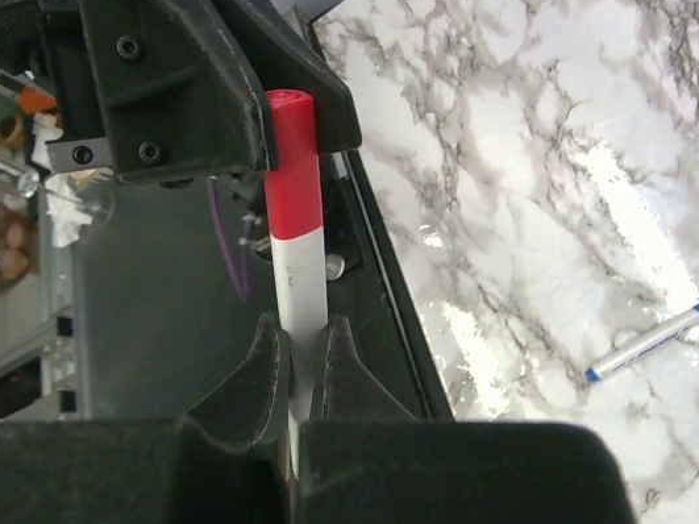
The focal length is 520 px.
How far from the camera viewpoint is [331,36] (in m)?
0.656

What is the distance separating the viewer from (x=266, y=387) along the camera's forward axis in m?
0.090

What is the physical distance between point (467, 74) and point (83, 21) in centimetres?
47.1

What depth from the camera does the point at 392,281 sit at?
1.751 ft

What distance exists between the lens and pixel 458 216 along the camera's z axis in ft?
1.682

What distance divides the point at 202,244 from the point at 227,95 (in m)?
0.604

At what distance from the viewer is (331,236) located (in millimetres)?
580

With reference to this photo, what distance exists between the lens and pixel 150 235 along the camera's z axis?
74.0 centimetres

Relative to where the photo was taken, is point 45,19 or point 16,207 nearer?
point 45,19

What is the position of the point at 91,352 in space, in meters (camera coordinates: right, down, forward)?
(-0.379, 0.132, 0.745)

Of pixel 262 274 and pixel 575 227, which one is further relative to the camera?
pixel 262 274

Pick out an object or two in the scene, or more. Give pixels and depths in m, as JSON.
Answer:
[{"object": "blue-tipped pen", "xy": [665, 333], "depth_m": 0.395}, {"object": "red-ended pen", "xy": [295, 209], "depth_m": 0.108}, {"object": "desk", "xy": [541, 137], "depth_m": 0.490}]

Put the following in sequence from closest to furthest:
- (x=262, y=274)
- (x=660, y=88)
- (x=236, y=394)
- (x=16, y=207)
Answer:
(x=236, y=394)
(x=660, y=88)
(x=262, y=274)
(x=16, y=207)

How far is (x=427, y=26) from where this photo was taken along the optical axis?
1.917 ft

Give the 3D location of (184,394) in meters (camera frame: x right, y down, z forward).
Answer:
(-0.204, 0.164, 0.634)

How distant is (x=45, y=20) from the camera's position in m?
0.148

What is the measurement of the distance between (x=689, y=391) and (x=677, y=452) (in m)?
0.045

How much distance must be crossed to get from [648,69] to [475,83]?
0.510 ft
